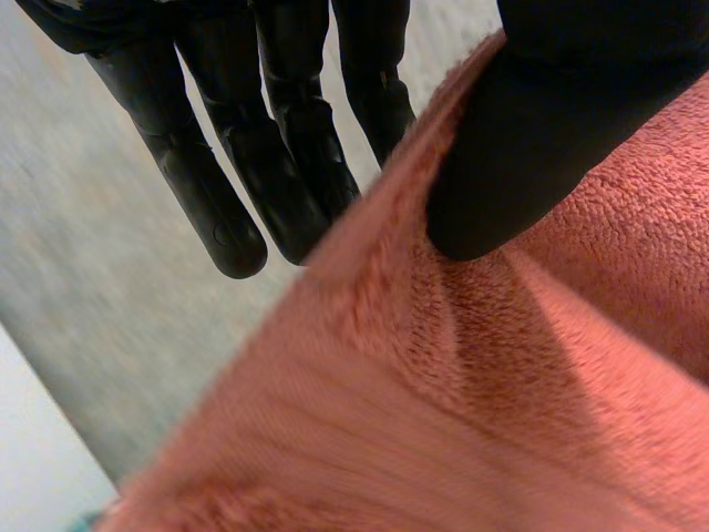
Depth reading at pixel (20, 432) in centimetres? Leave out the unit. 52.3
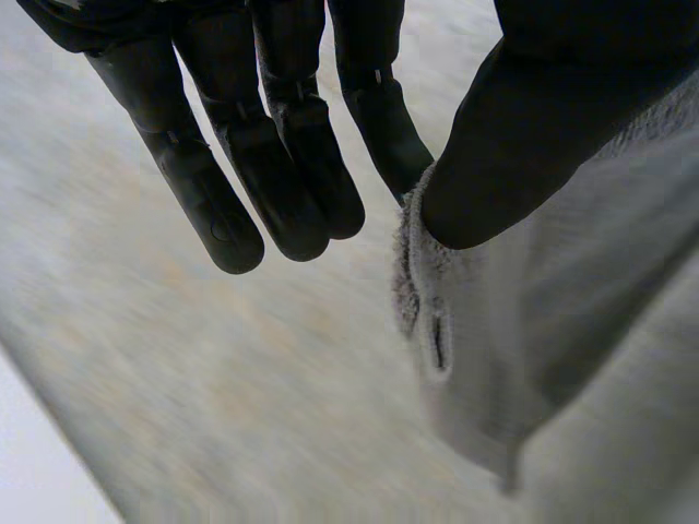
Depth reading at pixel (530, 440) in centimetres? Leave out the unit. 48.1
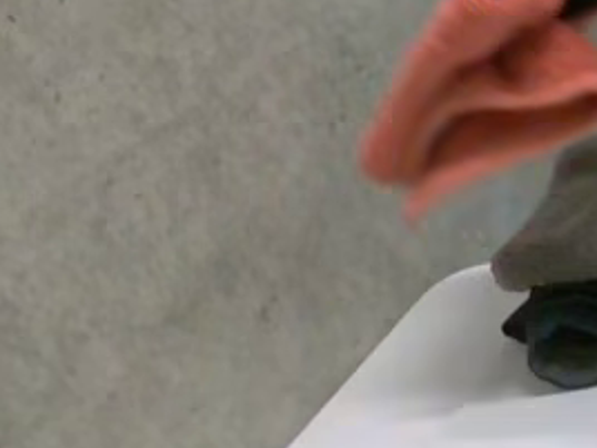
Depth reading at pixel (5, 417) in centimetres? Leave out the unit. 63.6
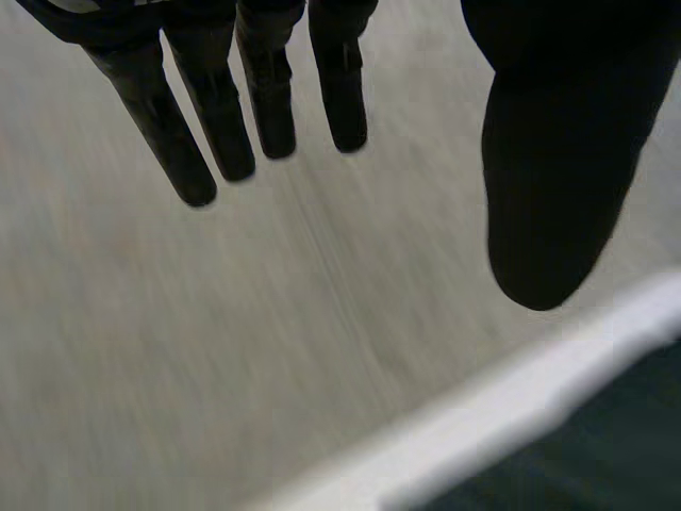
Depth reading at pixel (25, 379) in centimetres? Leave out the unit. 50.8
